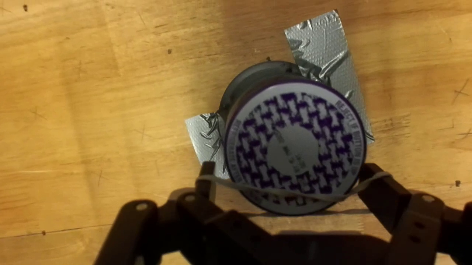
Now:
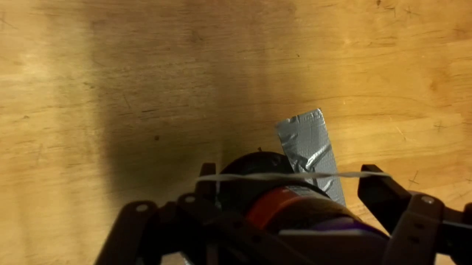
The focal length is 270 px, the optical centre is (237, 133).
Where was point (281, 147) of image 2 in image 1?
[291, 55]
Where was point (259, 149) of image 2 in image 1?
[268, 59]
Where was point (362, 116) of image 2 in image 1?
[390, 15]
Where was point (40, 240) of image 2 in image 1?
[87, 141]
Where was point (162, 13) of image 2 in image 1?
out of view
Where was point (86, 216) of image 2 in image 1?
[118, 123]
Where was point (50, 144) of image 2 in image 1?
[86, 60]
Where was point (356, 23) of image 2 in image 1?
out of view
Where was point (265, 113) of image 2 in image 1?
[273, 20]
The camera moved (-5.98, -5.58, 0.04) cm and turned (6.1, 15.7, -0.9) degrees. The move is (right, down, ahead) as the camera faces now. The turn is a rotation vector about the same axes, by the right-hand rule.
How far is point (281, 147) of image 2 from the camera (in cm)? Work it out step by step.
In image 1: (291, 55)
Lens distortion: small
With the camera's turn undone = (291, 55) rotated by (-6.1, -15.7, 0.9) degrees = (217, 87)
Shift in x = 217 - 281 = -64 px
Pixels from centre = 217 - 237 = -20 px
Depth = (focal length * move right - pixels from centre * move ahead) / shift = (270 * (-5.98) - (-20) * 0.04) / (-64) = (-1614.6 - (-0.8)) / (-64) = -1613.8 / (-64) = 25.2 cm
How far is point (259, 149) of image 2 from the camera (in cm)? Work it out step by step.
In image 1: (268, 59)
Lens distortion: small
With the camera's turn undone = (268, 59) rotated by (-6.1, -15.7, 0.9) degrees = (195, 89)
Shift in x = 195 - 259 = -64 px
Pixels from centre = 195 - 237 = -42 px
Depth = (focal length * move right - pixels from centre * move ahead) / shift = (270 * (-5.98) - (-42) * 0.04) / (-64) = (-1614.6 - (-1.68)) / (-64) = -1612.92 / (-64) = 25.2 cm
